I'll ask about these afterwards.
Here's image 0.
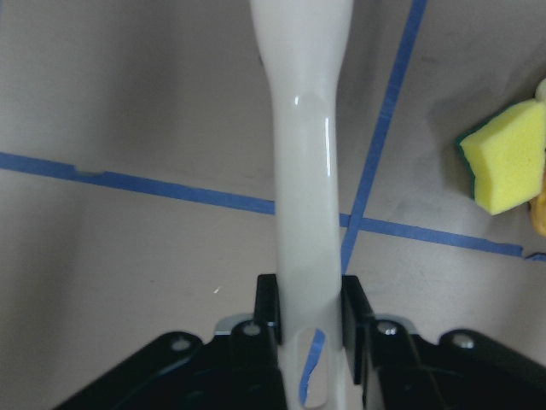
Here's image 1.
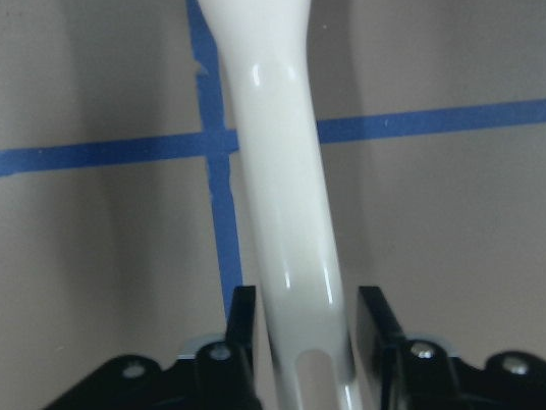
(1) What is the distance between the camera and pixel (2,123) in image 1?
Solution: 0.192 m
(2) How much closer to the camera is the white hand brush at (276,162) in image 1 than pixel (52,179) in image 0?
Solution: 0.110 m
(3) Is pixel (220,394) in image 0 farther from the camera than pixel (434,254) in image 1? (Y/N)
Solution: N
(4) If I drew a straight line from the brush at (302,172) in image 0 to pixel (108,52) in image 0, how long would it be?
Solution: 0.168 m
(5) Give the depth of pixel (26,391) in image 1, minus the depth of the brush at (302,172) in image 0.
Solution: 0.102 m
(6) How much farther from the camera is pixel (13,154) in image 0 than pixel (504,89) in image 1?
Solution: 0.039 m
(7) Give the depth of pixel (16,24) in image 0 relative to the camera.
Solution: 0.217 m
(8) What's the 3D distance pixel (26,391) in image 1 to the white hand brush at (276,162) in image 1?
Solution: 0.182 m
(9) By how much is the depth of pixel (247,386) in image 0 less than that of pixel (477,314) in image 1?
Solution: 0.143 m
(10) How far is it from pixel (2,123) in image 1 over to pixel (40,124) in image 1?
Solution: 0.015 m
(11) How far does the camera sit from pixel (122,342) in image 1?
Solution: 0.222 m
